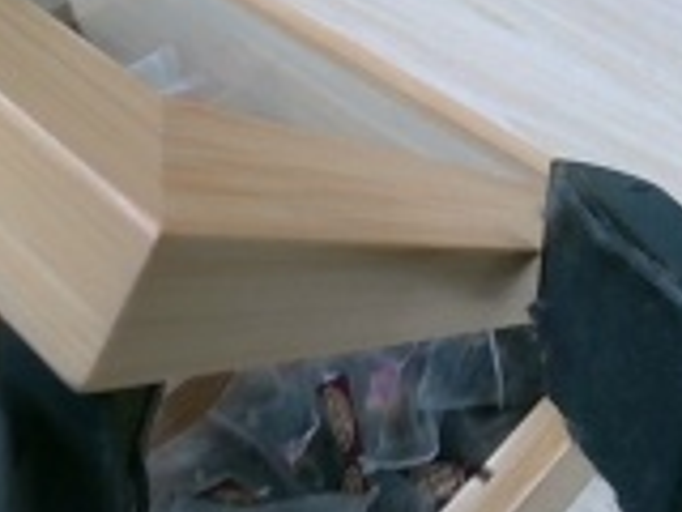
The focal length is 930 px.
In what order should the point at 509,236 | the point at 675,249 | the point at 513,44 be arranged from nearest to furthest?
the point at 675,249 → the point at 509,236 → the point at 513,44

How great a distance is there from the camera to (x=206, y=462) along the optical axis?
23.9cm

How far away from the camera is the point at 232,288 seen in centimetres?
6.8

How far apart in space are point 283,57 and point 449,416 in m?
0.13

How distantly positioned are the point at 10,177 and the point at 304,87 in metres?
0.24

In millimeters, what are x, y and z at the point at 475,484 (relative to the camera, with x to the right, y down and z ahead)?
(30, 51, 217)

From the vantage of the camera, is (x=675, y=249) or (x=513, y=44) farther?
(x=513, y=44)

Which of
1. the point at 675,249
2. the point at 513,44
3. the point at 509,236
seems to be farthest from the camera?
the point at 513,44

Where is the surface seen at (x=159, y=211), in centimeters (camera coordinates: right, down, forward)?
(-1.2, -0.3, 6.1)

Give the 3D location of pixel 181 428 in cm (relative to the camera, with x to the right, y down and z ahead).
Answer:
(-4.1, 4.3, 23.7)

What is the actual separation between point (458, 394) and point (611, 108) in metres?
0.21

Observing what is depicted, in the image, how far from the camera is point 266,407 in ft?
0.79

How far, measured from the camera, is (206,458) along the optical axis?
0.24 metres

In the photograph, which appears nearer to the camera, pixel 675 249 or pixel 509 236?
pixel 675 249

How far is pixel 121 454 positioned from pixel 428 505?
0.18 m

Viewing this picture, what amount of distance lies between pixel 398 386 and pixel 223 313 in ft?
0.61

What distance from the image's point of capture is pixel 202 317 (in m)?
0.07

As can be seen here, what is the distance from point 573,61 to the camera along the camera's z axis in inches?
17.04

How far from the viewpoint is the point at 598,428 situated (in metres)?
0.09

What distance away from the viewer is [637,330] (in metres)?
0.08

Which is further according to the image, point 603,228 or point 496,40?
point 496,40

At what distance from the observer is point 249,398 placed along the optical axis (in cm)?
24.2
